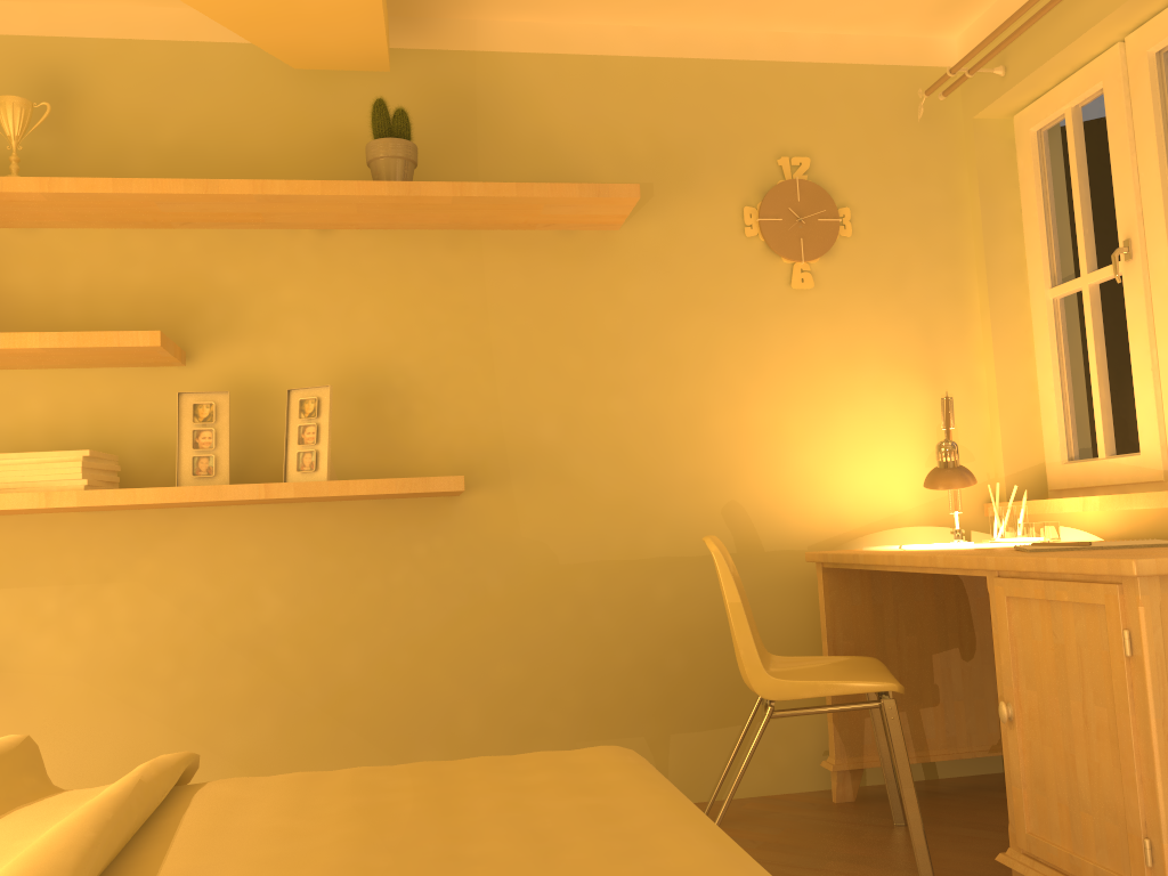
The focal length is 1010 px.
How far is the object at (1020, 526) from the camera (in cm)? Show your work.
Endpoints: (991, 530), (1058, 528)
Real span ≈ 19.1 cm
Apparent span = √((1058 − 991)² + (530 − 528)²) = 67 px
Distance from the camera = focal length × real span / apparent span = 1010 × 19.1 / 67 = 287.9 cm
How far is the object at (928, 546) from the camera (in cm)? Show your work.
Endpoints: (862, 548), (979, 544)
Real span ≈ 33.4 cm
Apparent span = √((979 − 862)² + (548 − 544)²) = 117 px
Distance from the camera = focal length × real span / apparent span = 1010 × 33.4 / 117 = 288.3 cm
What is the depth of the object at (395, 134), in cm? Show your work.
Endpoints: (380, 97), (380, 180)
Real span ≈ 23.5 cm
Apparent span = 180 − 97 = 83 px
Distance from the camera = focal length × real span / apparent span = 1010 × 23.5 / 83 = 286.0 cm
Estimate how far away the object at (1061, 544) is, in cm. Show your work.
Endpoints: (1029, 546), (1092, 544)
Real span ≈ 13.7 cm
Apparent span = √((1092 − 1029)² + (546 − 544)²) = 63 px
Distance from the camera = focal length × real span / apparent span = 1010 × 13.7 / 63 = 219.6 cm
